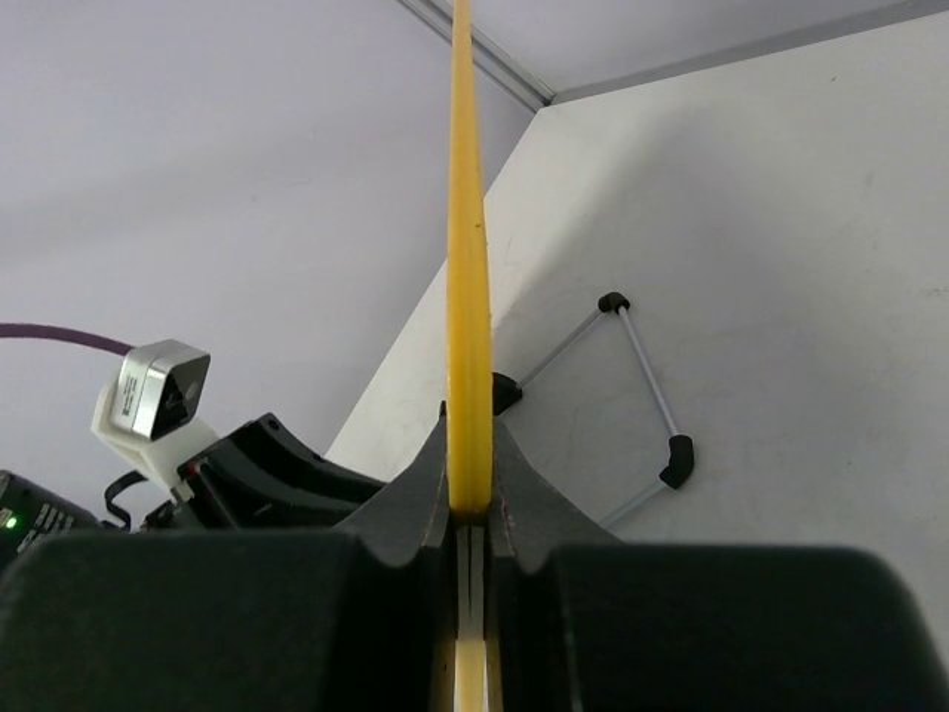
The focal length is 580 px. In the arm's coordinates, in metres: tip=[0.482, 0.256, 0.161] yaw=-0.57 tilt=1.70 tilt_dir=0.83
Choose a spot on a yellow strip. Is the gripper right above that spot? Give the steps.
Yellow strip: at (466, 488)
Where the gripper would land: (797, 611)
Gap right in the picture ≈ 0.023 m (measured parallel to the ground, though from here the point appears left of the landing spot)
Gap up in the picture ≈ -0.042 m (measured parallel to the ground, though from here the point appears above the landing spot)
Picture right, in the arm's axes = (cos(yaw), sin(yaw)) = (cos(-0.57), sin(-0.57)) = (0.842, -0.540)
Picture up, in the arm's axes = (-sin(yaw), cos(yaw)) = (0.540, 0.842)
Move = gap right * picture right + gap up * picture up = 0.023 * (0.842, -0.540) + (-0.042) * (0.540, 0.842) = (-0.003, -0.048) m
New position = tip + move = (0.482, 0.256) + (-0.003, -0.048) = (0.479, 0.208) m
Length of the move = sqrt((-0.003)^2 + (-0.048)^2) = 0.048 m
Lined up (within 0.02 m)? 0.048 >= 0.02, so no
